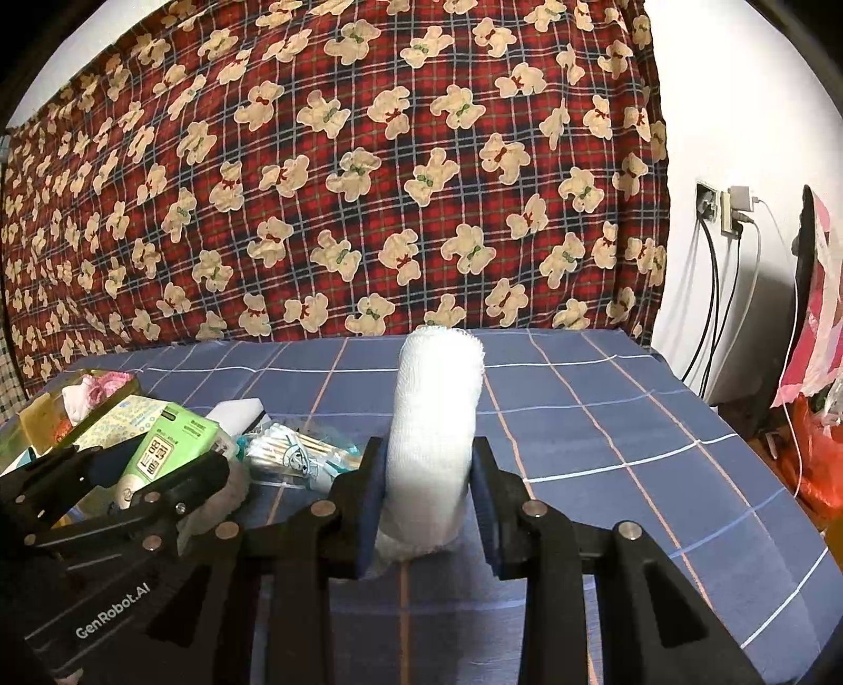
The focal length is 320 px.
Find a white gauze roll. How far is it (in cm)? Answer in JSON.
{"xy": [440, 367], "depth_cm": 11.3}
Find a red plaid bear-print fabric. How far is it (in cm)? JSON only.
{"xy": [253, 169], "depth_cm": 34.2}
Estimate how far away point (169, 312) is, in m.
0.424
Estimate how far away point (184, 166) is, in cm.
31.1
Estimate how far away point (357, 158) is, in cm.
35.9
